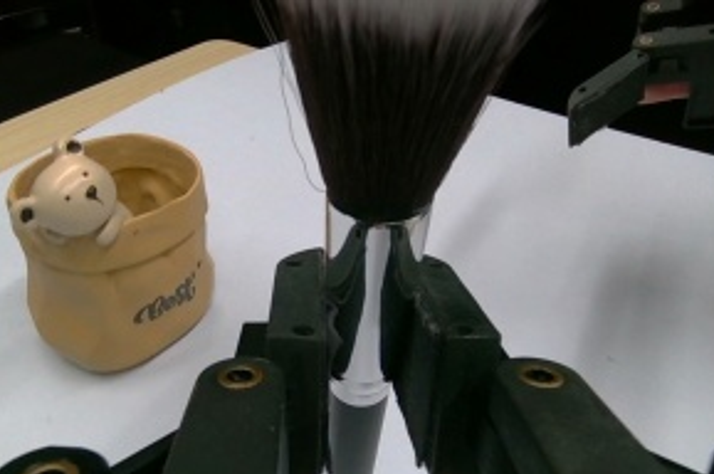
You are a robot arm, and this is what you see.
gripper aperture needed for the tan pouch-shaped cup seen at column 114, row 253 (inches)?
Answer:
2.8 in
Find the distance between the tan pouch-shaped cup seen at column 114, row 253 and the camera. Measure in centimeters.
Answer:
20.1 cm
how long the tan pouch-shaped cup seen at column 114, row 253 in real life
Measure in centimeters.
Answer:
10.2 cm
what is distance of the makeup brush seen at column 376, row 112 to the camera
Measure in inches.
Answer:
2.7 in
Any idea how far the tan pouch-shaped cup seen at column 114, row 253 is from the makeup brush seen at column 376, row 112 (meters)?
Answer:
0.157 m
